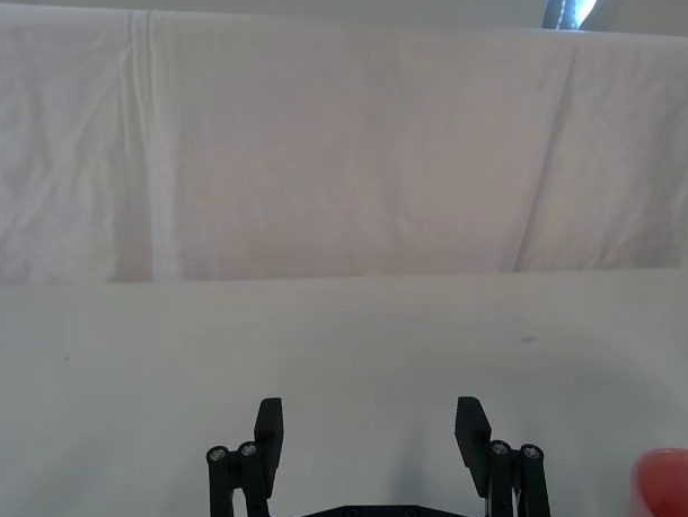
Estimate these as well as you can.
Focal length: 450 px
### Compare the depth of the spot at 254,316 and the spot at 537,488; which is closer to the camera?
spot at 537,488

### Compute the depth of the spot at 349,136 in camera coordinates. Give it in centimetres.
54.5

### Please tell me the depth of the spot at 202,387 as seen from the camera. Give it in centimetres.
38.3

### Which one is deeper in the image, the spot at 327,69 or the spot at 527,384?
spot at 327,69

